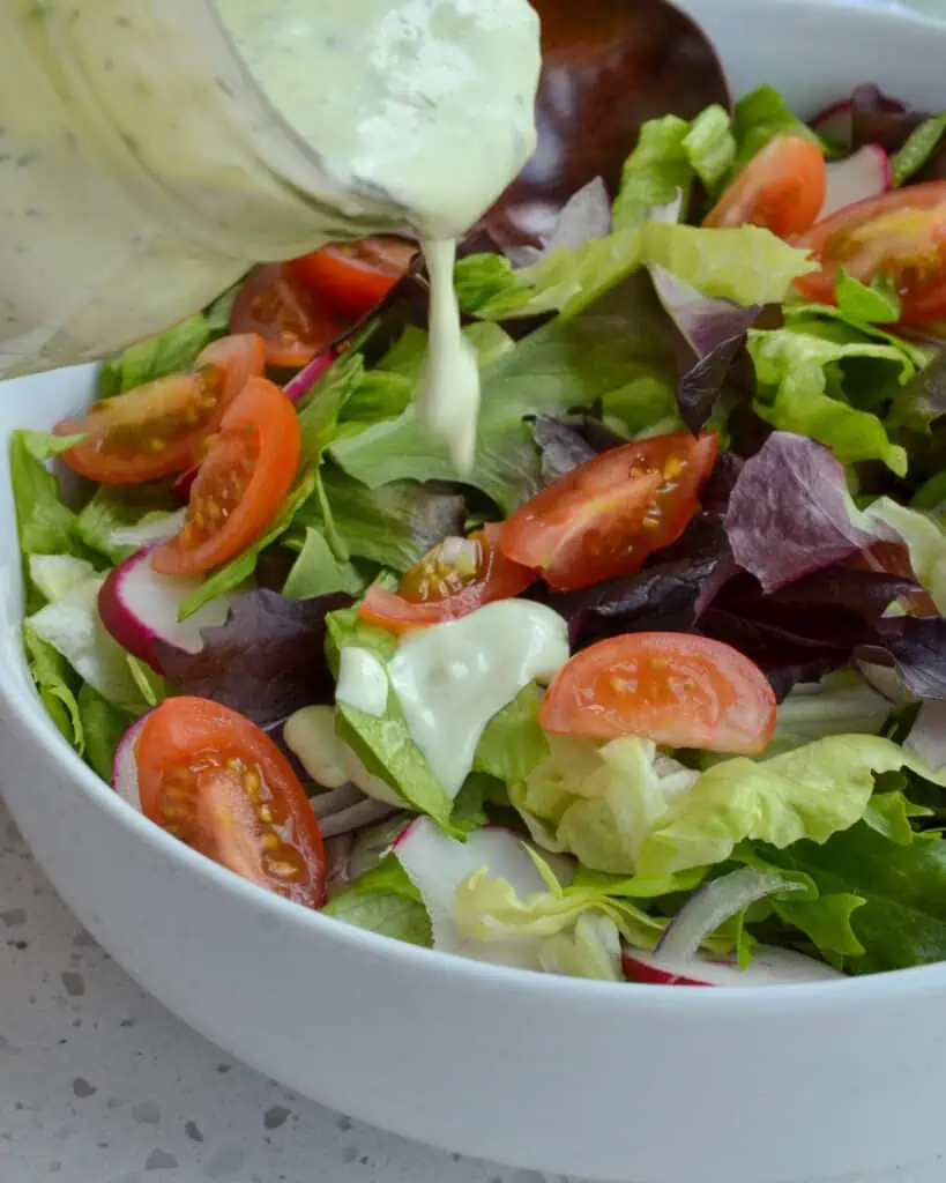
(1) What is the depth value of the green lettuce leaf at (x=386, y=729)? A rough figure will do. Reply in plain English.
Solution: The green lettuce leaf at (x=386, y=729) has a depth from the camera of 40 centimeters.
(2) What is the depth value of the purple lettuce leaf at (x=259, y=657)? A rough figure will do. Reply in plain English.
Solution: The purple lettuce leaf at (x=259, y=657) has a depth from the camera of 43 centimeters.
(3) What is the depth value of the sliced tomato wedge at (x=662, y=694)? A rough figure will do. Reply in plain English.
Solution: The sliced tomato wedge at (x=662, y=694) has a depth from the camera of 40 centimeters.
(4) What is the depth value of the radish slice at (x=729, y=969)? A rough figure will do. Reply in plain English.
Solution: The radish slice at (x=729, y=969) has a depth from the camera of 38 centimeters.
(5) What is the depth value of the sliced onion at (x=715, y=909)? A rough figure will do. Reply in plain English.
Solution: The sliced onion at (x=715, y=909) has a depth from the camera of 38 centimeters.
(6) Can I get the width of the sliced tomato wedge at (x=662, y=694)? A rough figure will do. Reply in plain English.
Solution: The true width of the sliced tomato wedge at (x=662, y=694) is 2 centimeters.
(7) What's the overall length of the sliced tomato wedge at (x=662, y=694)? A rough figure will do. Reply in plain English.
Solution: The estimated length of the sliced tomato wedge at (x=662, y=694) is 4 centimeters.
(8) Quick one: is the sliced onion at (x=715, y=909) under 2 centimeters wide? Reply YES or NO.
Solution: YES.
